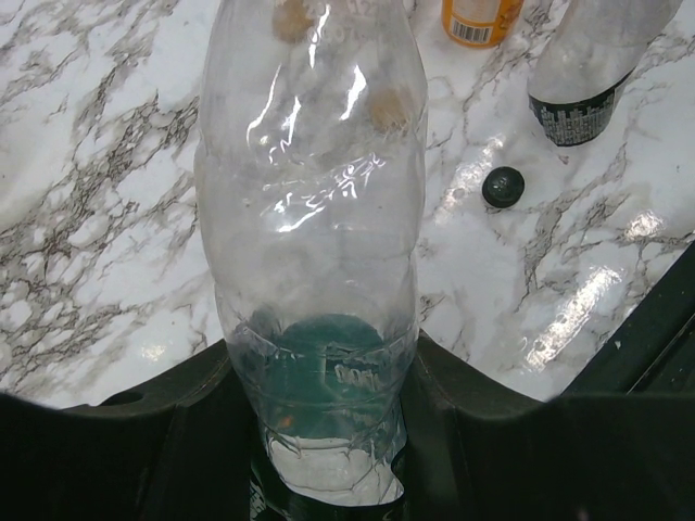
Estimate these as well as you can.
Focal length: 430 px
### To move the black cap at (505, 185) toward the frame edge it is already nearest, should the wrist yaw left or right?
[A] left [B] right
A

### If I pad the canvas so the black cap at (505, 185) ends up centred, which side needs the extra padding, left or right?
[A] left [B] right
B

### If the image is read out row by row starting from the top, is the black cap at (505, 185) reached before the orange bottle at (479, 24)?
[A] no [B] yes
A

